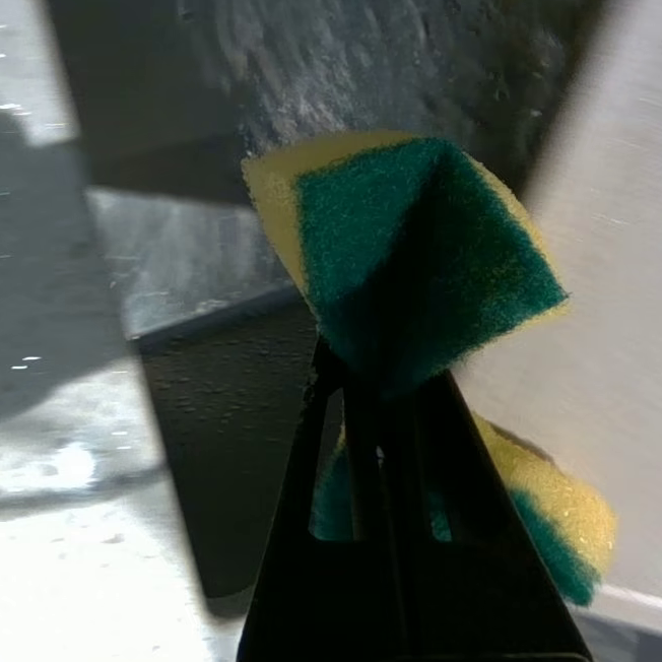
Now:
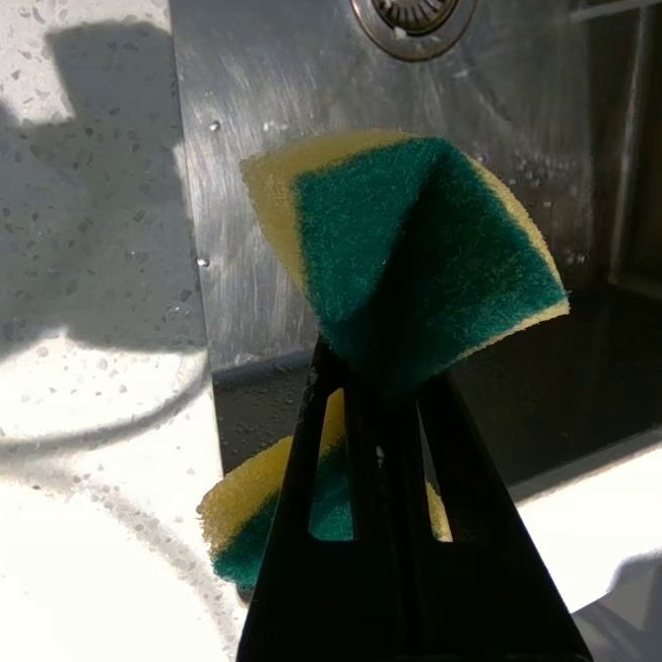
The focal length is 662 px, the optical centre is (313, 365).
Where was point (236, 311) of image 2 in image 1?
[194, 252]
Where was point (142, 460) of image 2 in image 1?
[52, 476]
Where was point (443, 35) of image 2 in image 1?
out of view
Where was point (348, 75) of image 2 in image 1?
out of view
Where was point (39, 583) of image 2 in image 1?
out of view
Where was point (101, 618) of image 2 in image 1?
out of view
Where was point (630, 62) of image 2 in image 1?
out of view
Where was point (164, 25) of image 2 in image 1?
out of view
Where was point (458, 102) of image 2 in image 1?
out of view
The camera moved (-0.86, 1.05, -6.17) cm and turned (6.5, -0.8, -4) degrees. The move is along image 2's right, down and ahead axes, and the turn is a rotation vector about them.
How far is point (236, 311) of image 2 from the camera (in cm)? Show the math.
Match in image 1: (194, 252)
Lens distortion: small
With the camera's turn undone = (194, 252) rotated by (-6.5, 0.8, 4) degrees = (210, 321)
Shift in x = 210 - 236 = -26 px
Pixels from centre = 210 - 313 = -103 px
Depth = (focal length × move right - pixels from centre × move ahead) / shift = (662 × (-0.86) - (-103) × (-6.17)) / (-26) = (-569.32 - 635.51) / (-26) = -1204.83 / (-26) = 46.3 cm
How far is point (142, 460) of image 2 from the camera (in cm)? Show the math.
Match in image 1: (52, 476)
Lens distortion: small
With the camera's turn undone = (52, 476) rotated by (-6.5, 0.8, 4) degrees = (47, 535)
Shift in x = 47 - 142 = -95 px
Pixels from centre = 47 - 313 = -266 px
Depth = (focal length × move right - pixels from centre × move ahead) / shift = (662 × (-0.86) - (-266) × (-6.17)) / (-95) = (-569.32 - 1641.22) / (-95) = -2210.54 / (-95) = 23.3 cm
